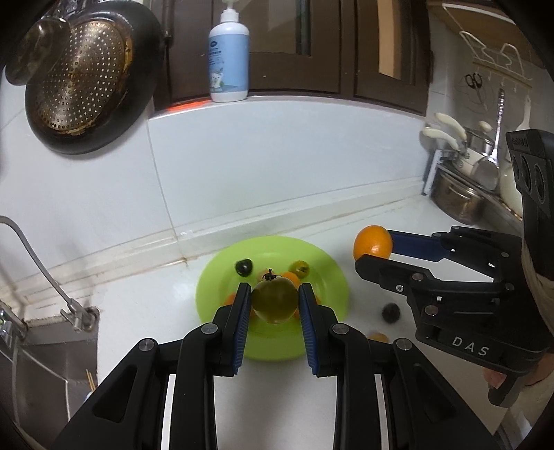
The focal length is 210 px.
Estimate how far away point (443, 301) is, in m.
0.08
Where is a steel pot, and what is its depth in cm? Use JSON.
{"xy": [454, 192], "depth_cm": 43.3}
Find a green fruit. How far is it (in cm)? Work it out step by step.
Position in the image: (276, 294)
Edge pixels: (262, 320), (287, 278)
Span in the image = √((287 − 262)² + (320 − 278)²) = 49 px
Physical span ≈ 2.9 cm
Depth = focal length × physical span ÷ span in the image = 210 × 2.9 ÷ 49 = 12.4 cm
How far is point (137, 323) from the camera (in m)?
0.25
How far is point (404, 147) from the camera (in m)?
0.44
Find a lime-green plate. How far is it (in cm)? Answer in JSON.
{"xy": [268, 342], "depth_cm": 23.2}
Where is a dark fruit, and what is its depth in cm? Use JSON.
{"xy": [243, 268], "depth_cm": 31.3}
